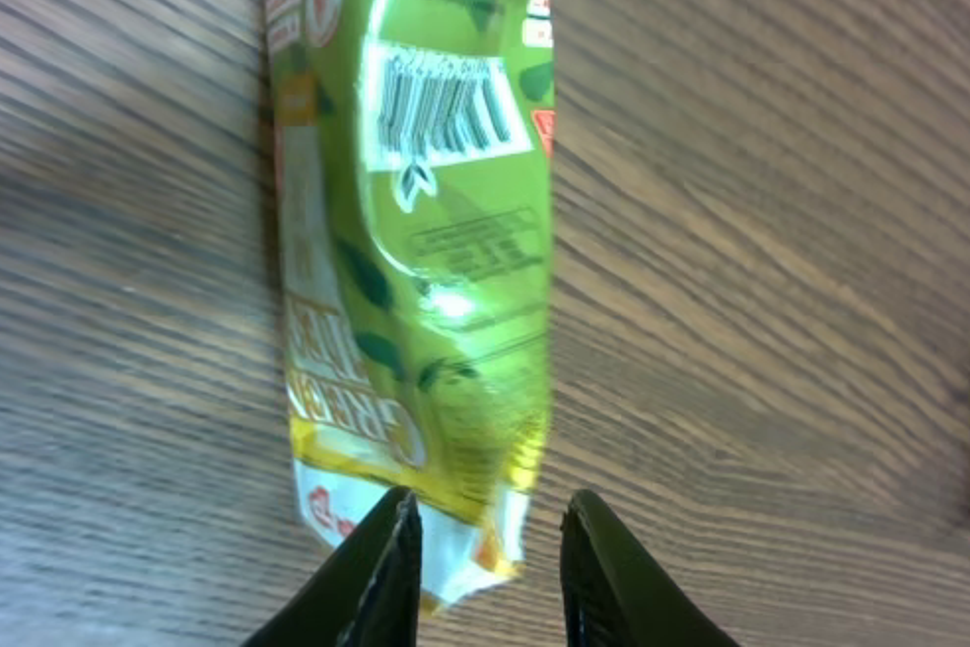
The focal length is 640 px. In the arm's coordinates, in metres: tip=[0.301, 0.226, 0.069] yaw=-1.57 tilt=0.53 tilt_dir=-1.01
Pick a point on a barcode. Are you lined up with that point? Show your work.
Barcode: at (444, 121)
Where the gripper would land: (353, 381)
Offset right in the picture ≈ 0.000 m
Offset up in the picture ≈ 0.059 m
Picture right, in the arm's axes = (cos(yaw), sin(yaw)) = (cos(-1.57), sin(-1.57)) = (0.001, -1.000)
Picture up, in the arm's axes = (-sin(yaw), cos(yaw)) = (1.000, 0.001)
Move = offset right × picture right + offset up × picture up = 0.000 × (0.001, -1.000) + 0.059 × (1.000, 0.001) = (0.059, 0.000) m
Target = tip + move = (0.301, 0.226) + (0.059, 0.000) = (0.360, 0.226) m
Length of the move = √(0.059² + 0.000²) = 0.059 m
Lined up (within 0.02 m)? 0.059 ≥ 0.02, so no
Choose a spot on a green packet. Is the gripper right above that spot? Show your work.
Green packet: at (409, 16)
Where the gripper would land: (353, 381)
Offset right in the picture ≈ -0.006 m (measured parallel to the ground, though from here the point appears right of the landing spot)
Offset up in the picture ≈ 0.074 m
Picture right, in the arm's axes = (cos(yaw), sin(yaw)) = (cos(-1.57), sin(-1.57)) = (0.001, -1.000)
Picture up, in the arm's axes = (-sin(yaw), cos(yaw)) = (1.000, 0.001)
Move = offset right × picture right + offset up × picture up = -0.006 × (0.001, -1.000) + 0.074 × (1.000, 0.001) = (0.074, 0.006) m
Target = tip + move = (0.301, 0.226) + (0.074, 0.006) = (0.375, 0.232) m
Length of the move = √(0.074² + 0.006²) = 0.074 m
Lined up (within 0.02 m)? 0.074 ≥ 0.02, so no
